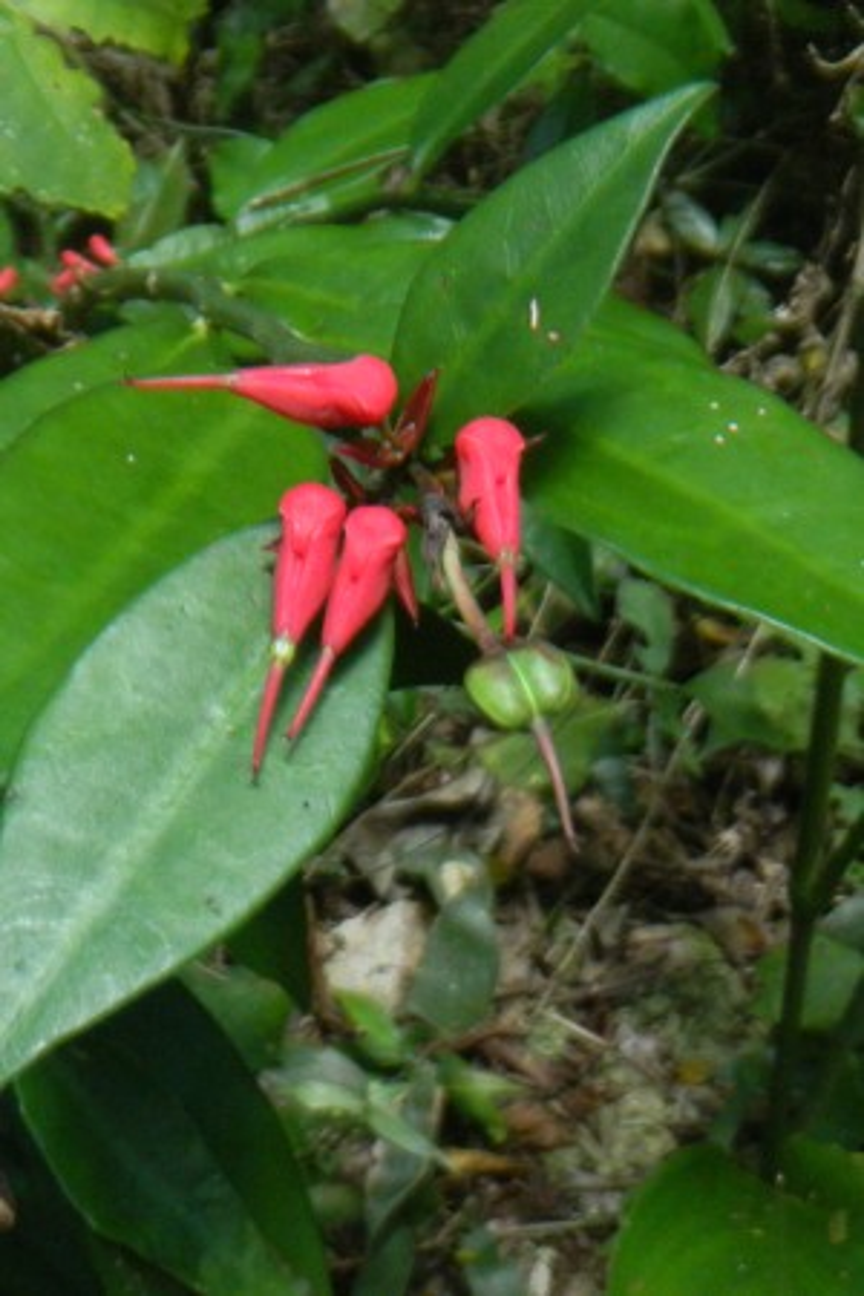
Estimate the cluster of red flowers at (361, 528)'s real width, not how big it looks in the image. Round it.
4 centimetres

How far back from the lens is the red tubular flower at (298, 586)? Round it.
27 centimetres

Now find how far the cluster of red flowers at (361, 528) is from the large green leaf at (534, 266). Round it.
3 centimetres

